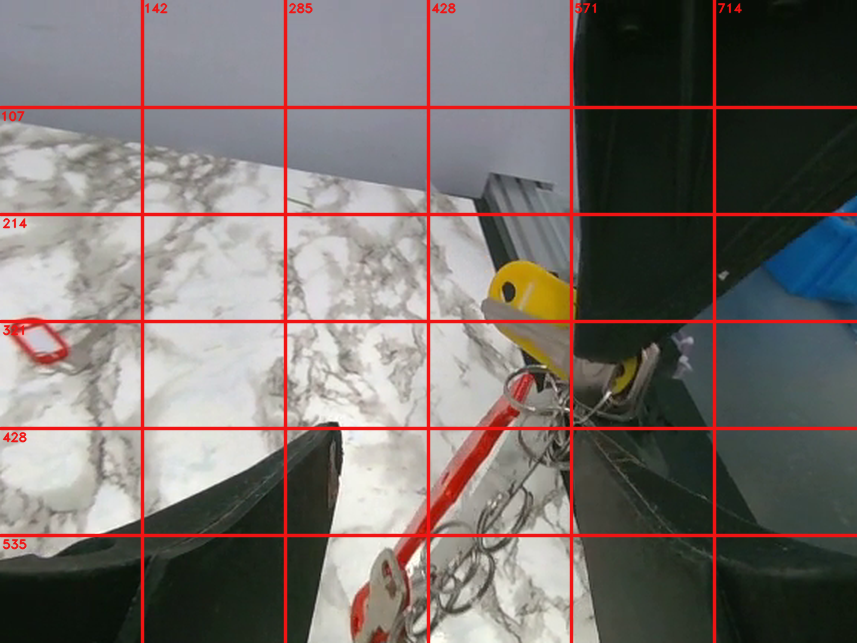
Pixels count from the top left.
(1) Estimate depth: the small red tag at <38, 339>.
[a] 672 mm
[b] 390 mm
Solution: [b]
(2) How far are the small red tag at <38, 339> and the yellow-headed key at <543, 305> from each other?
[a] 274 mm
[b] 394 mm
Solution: [b]
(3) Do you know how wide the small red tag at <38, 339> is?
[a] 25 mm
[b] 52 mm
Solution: [a]
